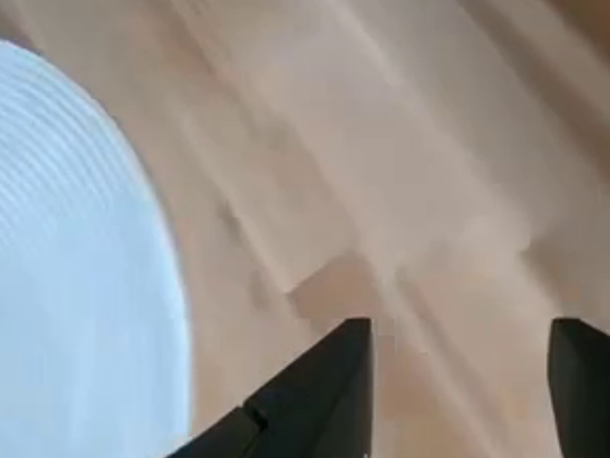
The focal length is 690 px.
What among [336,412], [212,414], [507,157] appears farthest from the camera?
[212,414]

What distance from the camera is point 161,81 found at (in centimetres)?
33.9

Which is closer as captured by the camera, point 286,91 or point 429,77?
point 429,77

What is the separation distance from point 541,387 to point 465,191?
8.2cm

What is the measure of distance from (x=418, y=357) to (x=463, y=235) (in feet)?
0.171

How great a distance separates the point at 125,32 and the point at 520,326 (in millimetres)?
237

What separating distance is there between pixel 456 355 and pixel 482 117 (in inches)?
3.78

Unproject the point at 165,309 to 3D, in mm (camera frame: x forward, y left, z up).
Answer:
(322, 61, -36)

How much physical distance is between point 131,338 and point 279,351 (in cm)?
7.5

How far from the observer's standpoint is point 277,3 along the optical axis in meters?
0.316

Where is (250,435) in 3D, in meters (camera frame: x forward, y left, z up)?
(0.068, 0.005, -0.020)

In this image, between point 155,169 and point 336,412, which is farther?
point 155,169

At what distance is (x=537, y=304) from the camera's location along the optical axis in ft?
0.824

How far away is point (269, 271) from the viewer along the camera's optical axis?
0.302 meters

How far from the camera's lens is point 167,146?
333 mm

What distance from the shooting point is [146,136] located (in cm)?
33.9

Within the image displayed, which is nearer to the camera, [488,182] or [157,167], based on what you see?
[488,182]

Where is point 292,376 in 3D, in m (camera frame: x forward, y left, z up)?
(0.083, 0.001, -0.018)

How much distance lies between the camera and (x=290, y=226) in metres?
0.300

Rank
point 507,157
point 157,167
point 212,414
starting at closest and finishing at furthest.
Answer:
point 507,157, point 212,414, point 157,167

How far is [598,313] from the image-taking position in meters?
0.241

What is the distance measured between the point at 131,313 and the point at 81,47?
13.8 cm

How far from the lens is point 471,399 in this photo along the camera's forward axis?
0.258 meters
